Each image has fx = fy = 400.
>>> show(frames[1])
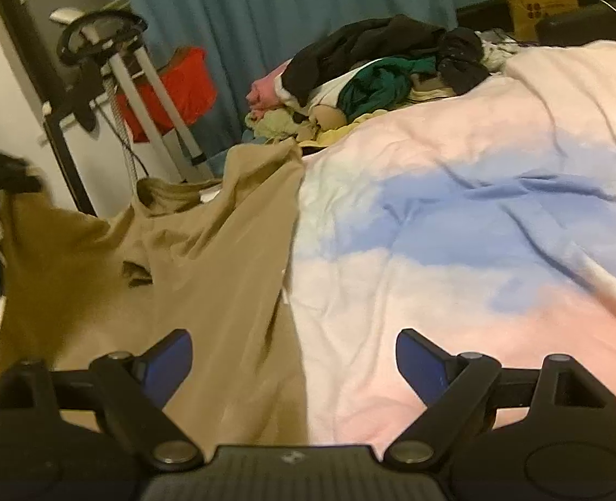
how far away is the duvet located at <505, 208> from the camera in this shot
300 millimetres.
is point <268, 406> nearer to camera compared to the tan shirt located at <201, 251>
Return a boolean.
True
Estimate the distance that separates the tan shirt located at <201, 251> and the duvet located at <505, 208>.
286 millimetres.
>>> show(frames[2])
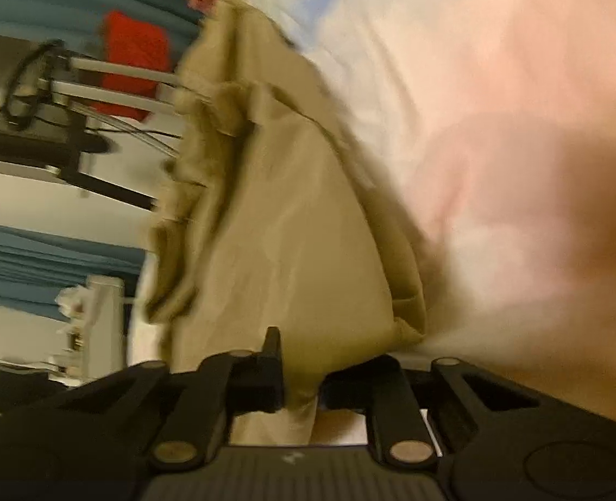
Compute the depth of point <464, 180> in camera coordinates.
141 millimetres.
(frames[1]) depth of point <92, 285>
408 millimetres.
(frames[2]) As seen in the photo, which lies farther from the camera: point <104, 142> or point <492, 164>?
Point <104, 142>.
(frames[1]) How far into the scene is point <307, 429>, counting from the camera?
220 millimetres.
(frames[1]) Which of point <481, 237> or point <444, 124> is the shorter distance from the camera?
Point <481, 237>.
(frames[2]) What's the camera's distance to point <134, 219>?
1818 millimetres.
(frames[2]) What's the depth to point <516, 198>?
120 millimetres.
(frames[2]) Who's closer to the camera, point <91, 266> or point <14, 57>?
Point <14, 57>.
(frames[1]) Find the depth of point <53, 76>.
1432 millimetres.
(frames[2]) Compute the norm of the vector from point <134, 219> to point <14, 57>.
971 millimetres.
